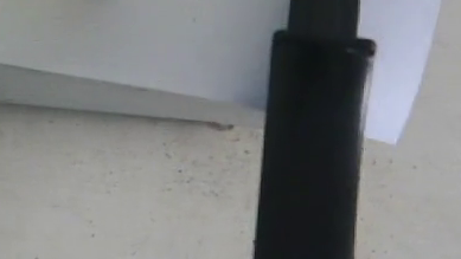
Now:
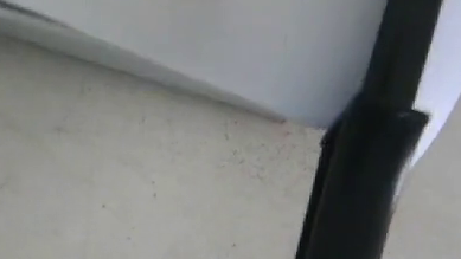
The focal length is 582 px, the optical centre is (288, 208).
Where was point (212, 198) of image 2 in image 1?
[163, 228]
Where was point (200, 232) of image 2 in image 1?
out of view
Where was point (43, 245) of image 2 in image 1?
out of view
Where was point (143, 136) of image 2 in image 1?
[71, 172]
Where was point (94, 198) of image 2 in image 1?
[24, 254]
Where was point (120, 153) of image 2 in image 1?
[47, 196]
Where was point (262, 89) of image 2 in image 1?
[178, 75]
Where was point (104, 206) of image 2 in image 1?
out of view
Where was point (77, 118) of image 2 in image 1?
out of view
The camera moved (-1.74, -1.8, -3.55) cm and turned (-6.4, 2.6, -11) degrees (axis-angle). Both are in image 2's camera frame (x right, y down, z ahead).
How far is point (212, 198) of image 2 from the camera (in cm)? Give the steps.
Match in image 1: (163, 228)
Lens distortion: small
Corrected for the turn = (163, 228) rotated by (6.4, -2.6, 11) degrees = (139, 136)
Disparity in x = 139 - 212 = -73 px
Pixels from centre = 139 - 288 = -149 px
Depth = (focal length * move right - pixels from centre * move ahead) / disparity = (582 * (-1.74) - (-149) * (-3.55)) / (-73) = (-1012.68 - 528.95) / (-73) = -1541.63 / (-73) = 21.1 cm
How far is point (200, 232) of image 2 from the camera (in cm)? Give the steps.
Match in image 1: out of view, so can't triangulate
Depth: about 21.0 cm
